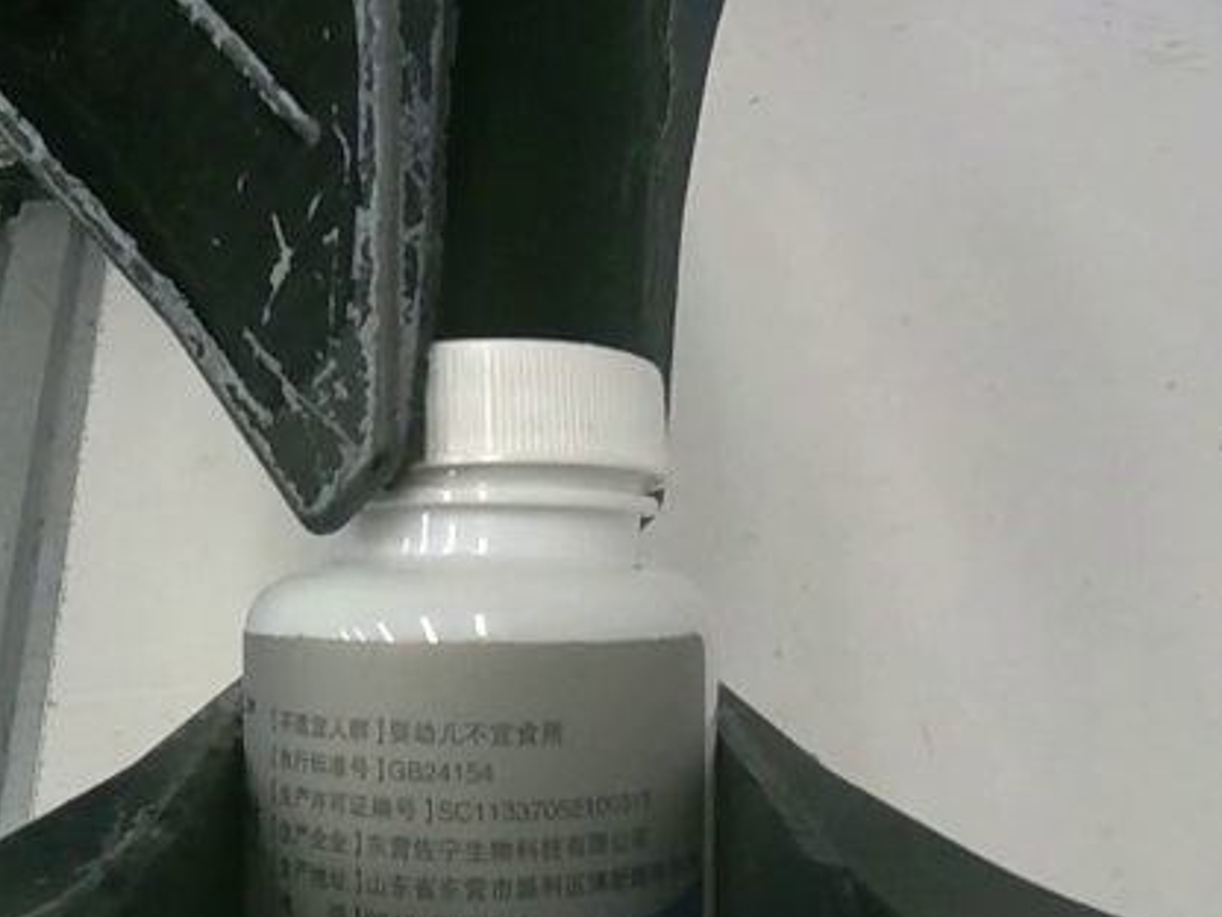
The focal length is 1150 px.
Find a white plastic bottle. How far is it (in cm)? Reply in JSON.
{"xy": [480, 724], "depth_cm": 9.9}
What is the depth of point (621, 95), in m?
0.114
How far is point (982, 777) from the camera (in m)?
0.339
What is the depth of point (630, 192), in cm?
11.5
